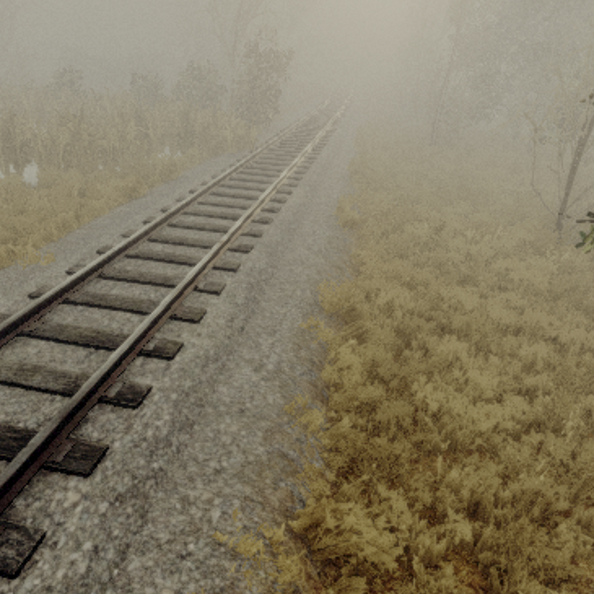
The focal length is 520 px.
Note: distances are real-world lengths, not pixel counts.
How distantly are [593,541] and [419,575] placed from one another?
184 cm

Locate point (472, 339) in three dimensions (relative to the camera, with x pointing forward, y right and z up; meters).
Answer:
(7.98, 2.57, -0.68)

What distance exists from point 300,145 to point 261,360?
18.2 metres

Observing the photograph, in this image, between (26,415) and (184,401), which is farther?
(184,401)

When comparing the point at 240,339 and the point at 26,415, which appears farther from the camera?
the point at 240,339

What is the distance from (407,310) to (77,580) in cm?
692

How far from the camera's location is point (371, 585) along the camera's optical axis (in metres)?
4.16

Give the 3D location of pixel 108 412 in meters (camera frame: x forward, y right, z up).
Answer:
(4.90, -1.88, -1.15)

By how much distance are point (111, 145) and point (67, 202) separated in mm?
6509

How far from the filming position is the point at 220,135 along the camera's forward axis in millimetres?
23118

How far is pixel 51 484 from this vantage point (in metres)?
3.92

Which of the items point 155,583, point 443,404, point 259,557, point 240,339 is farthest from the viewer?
point 240,339

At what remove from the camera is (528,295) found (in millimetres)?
10174

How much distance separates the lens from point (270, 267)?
9499 mm

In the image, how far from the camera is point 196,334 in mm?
6615

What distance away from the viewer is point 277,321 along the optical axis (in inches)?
298

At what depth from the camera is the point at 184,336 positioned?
6551 millimetres

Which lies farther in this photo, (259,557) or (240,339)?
(240,339)

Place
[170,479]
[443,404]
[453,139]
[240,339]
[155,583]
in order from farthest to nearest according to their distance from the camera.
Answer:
1. [453,139]
2. [240,339]
3. [443,404]
4. [170,479]
5. [155,583]

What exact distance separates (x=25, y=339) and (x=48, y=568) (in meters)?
3.54

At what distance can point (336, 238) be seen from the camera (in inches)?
472

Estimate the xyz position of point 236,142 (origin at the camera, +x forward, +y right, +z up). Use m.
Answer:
(21.26, -2.44, 5.83)

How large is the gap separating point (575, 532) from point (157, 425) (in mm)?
4091
